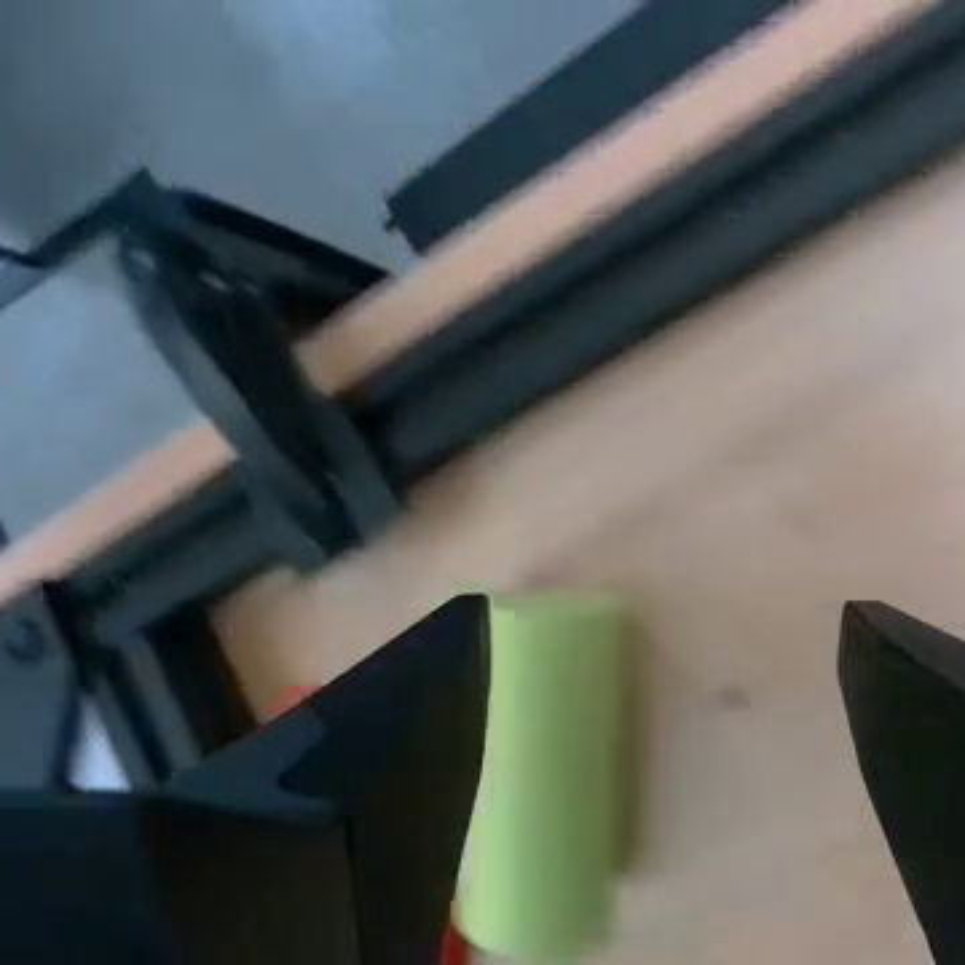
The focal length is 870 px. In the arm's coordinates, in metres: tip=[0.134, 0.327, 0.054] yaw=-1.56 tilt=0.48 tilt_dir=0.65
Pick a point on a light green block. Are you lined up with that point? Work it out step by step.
Light green block: at (545, 765)
Where the gripper would land: (710, 600)
Error right in the picture ≈ -0.026 m
Error up in the picture ≈ -0.028 m
Picture right, in the arm's axes = (cos(yaw), sin(yaw)) = (cos(-1.56), sin(-1.56)) = (0.011, -1.000)
Picture up, in the arm's axes = (-sin(yaw), cos(yaw)) = (1.000, 0.011)
Move = error right * picture right + error up * picture up = -0.026 * (0.011, -1.000) + (-0.028) * (1.000, 0.011) = (-0.028, 0.026) m
Goal = tip + move = (0.134, 0.327) + (-0.028, 0.026) = (0.106, 0.353) m
Length of the move = sqrt((-0.028)^2 + 0.026^2) = 0.038 m
Lined up (within 0.02 m)? 0.038 >= 0.02, so no
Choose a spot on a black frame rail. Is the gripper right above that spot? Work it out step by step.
Black frame rail: at (585, 320)
Where the gripper would land: (710, 600)
Error right in the picture ≈ -0.018 m
Error up in the picture ≈ 0.050 m
Picture right, in the arm's axes = (cos(yaw), sin(yaw)) = (cos(-1.56), sin(-1.56)) = (0.011, -1.000)
Picture up, in the arm's axes = (-sin(yaw), cos(yaw)) = (1.000, 0.011)
Move = error right * picture right + error up * picture up = -0.018 * (0.011, -1.000) + 0.050 * (1.000, 0.011) = (0.050, 0.019) m
Goal = tip + move = (0.134, 0.327) + (0.050, 0.019) = (0.184, 0.346) m
Length of the move = sqrt(0.050^2 + 0.019^2) = 0.053 m
Lined up (within 0.02 m)? 0.053 >= 0.02, so no
